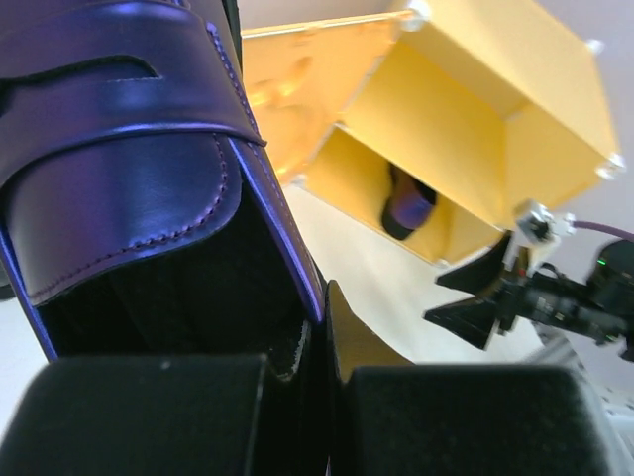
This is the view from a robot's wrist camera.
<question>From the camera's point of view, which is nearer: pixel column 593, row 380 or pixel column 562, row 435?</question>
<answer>pixel column 562, row 435</answer>
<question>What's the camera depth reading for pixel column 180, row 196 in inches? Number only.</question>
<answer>3.4</answer>
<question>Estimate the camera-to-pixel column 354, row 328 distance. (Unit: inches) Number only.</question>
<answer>3.8</answer>
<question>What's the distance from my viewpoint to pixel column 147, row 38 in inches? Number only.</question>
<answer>3.6</answer>
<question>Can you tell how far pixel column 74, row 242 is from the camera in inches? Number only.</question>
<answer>3.3</answer>
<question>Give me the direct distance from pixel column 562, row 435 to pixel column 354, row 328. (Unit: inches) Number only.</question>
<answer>2.6</answer>
